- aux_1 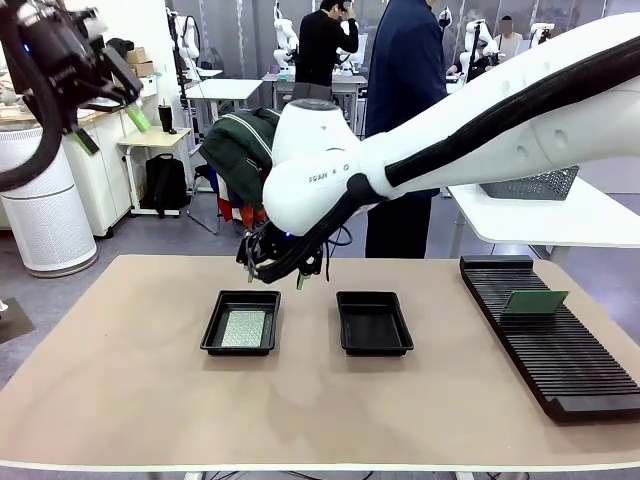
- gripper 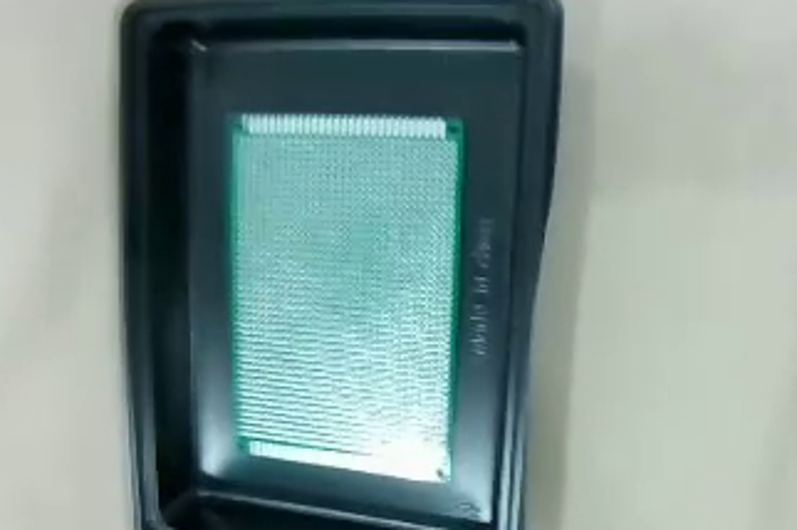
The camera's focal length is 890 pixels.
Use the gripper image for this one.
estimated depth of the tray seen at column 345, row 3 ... 246mm
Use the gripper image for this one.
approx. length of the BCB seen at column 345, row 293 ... 120mm
